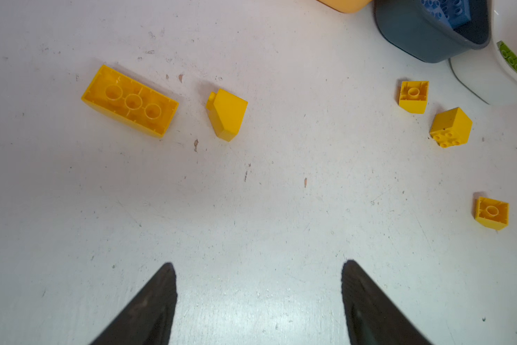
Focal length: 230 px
Query: Where is the oblong yellow lego @ column 130, row 100 left-right relative to the gripper fingers, and how far (mm)? A rough figure will do. Digits only. Count right as positive.
Result: -100
Query: Would the gripper still be short of the oblong yellow lego @ column 130, row 100 after advancing 200 millimetres in the direction it points? (yes/no)
Result: no
Query: I want to point straight at the oblong yellow lego @ column 130, row 100. In my camera view, up or down?
Result: up
